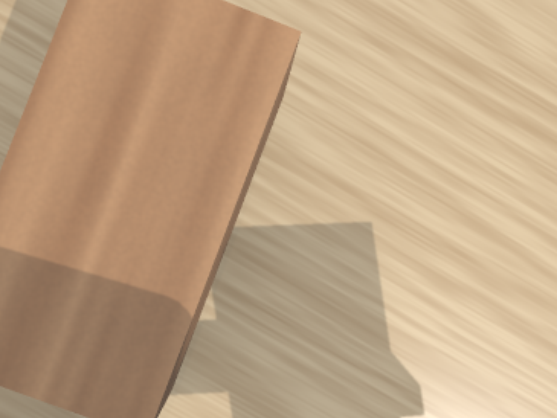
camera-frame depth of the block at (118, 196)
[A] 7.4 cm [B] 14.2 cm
A
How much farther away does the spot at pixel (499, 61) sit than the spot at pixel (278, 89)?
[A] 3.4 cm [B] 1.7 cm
A
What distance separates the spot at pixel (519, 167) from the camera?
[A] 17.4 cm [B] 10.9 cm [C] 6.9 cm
B
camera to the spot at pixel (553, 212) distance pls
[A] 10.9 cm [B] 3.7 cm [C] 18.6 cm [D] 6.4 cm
A
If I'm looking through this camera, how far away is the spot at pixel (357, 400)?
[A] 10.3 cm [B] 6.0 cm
A
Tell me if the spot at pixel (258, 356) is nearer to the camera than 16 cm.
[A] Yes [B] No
A
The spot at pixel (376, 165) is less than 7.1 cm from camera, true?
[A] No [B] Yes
A
